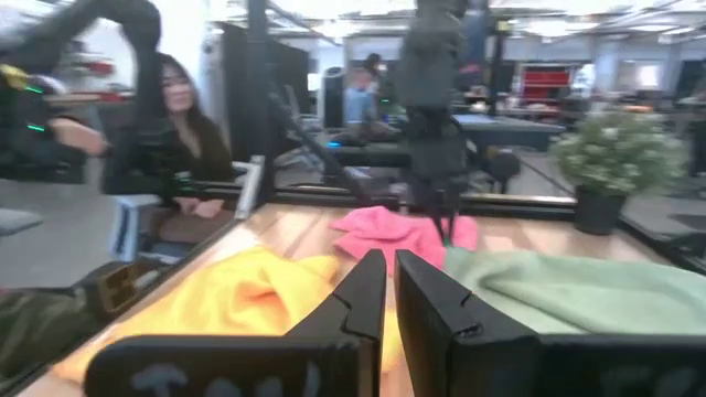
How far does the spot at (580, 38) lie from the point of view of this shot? 3900 mm
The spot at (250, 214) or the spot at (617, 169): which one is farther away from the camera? the spot at (250, 214)
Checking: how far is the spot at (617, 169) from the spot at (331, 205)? 528 mm
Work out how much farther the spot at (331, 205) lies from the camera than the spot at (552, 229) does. 114 mm
